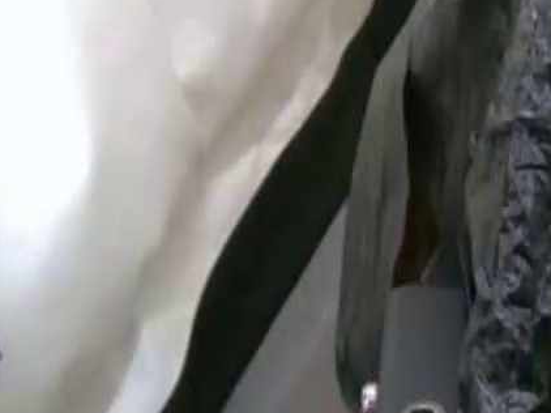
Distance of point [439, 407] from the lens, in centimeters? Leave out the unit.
9.8
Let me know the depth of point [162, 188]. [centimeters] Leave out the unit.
27.3
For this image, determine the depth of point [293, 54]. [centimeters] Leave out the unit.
37.1
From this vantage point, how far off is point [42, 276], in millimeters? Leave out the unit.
218
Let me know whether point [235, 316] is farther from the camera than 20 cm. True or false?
true
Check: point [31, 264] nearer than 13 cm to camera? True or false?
false
